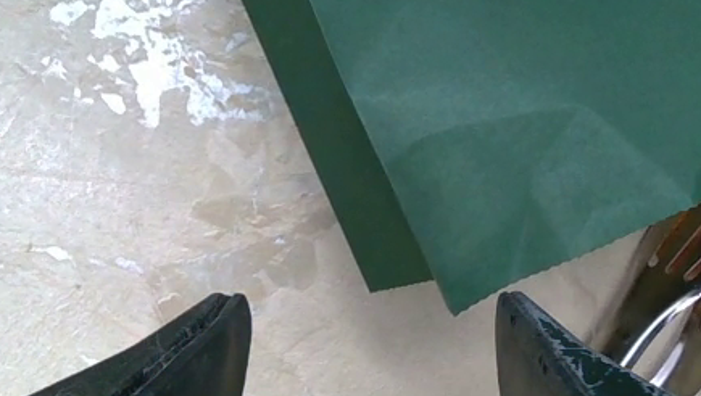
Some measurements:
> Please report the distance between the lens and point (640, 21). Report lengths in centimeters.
18.8cm
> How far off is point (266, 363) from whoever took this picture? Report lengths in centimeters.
24.9cm
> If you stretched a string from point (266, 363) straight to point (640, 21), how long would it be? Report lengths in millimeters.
166mm
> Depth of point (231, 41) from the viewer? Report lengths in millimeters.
248mm
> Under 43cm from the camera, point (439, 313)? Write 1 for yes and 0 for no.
1
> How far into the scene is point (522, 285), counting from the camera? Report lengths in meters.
0.273m
